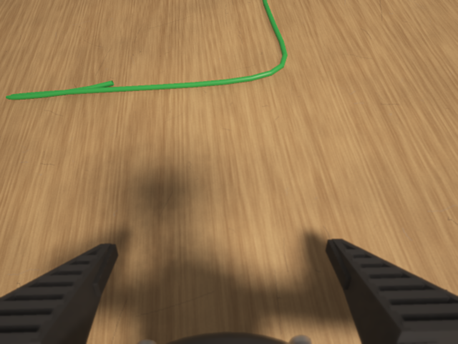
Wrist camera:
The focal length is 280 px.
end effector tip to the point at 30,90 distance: 206 mm.
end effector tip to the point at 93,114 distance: 143 mm.
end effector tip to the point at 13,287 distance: 116 mm.
